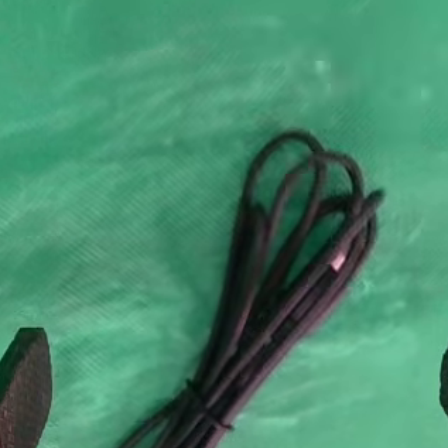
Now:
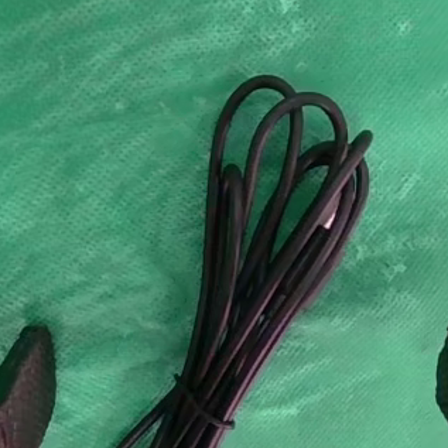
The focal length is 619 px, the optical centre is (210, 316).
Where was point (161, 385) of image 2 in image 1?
[176, 387]
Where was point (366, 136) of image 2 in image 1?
[380, 194]
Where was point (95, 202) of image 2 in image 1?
[138, 224]
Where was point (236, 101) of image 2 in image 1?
[269, 150]
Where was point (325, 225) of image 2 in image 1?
[335, 267]
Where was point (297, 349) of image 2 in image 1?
[301, 368]
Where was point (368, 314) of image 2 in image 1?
[368, 341]
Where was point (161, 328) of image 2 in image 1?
[186, 337]
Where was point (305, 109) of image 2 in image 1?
[329, 165]
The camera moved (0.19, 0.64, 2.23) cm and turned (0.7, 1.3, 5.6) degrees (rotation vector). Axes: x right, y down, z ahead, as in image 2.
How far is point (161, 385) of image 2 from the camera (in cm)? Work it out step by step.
Same point in image 1: (176, 387)
Lens distortion: small
Corrected for the turn = (176, 387) rotated by (-0.7, -1.3, -5.6) degrees = (169, 398)
Shift in y = 398 - 385 = 13 px
Pixels from centre = 398 - 316 = 82 px
Depth = (focal length * move down - pixels from centre * move ahead) / shift = (619 * 0.64 - 82 * 2.23) / 13 = (396.16 - 182.86) / 13 = 213.3 / 13 = 16.4 cm
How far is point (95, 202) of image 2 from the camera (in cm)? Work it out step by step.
Same point in image 1: (138, 224)
Lens distortion: small
Corrected for the turn = (138, 224) rotated by (-0.7, -1.3, -5.6) degrees = (116, 240)
Shift in y = 240 - 202 = 38 px
Pixels from centre = 240 - 316 = -76 px
Depth = (focal length * move down - pixels from centre * move ahead) / shift = (619 * 0.64 - (-76) * 2.23) / 38 = (396.16 - (-169.48)) / 38 = 565.64 / 38 = 14.9 cm
